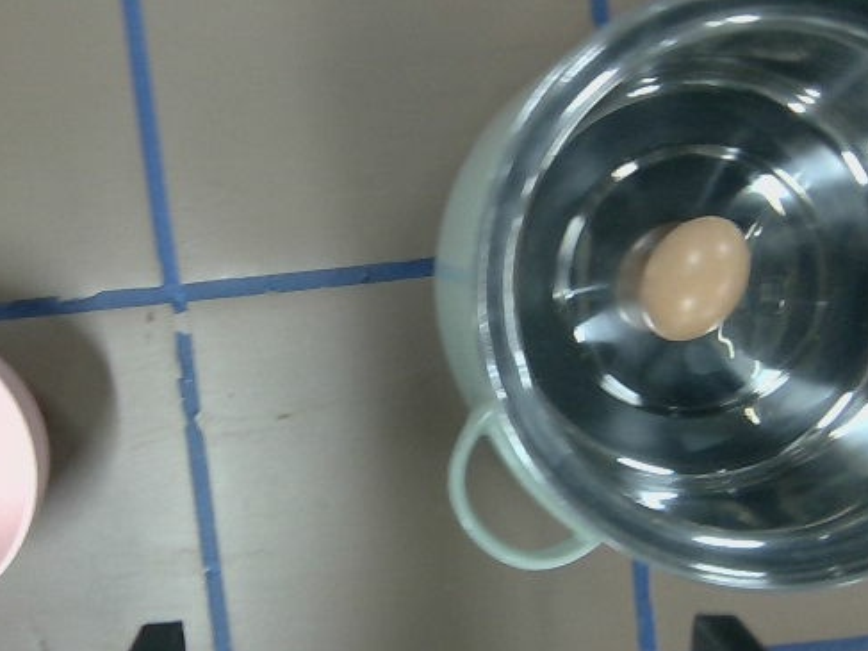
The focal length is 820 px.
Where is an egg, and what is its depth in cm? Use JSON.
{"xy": [694, 277], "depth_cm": 37.9}
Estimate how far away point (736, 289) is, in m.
0.380
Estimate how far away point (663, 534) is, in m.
0.339
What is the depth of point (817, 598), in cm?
46.6
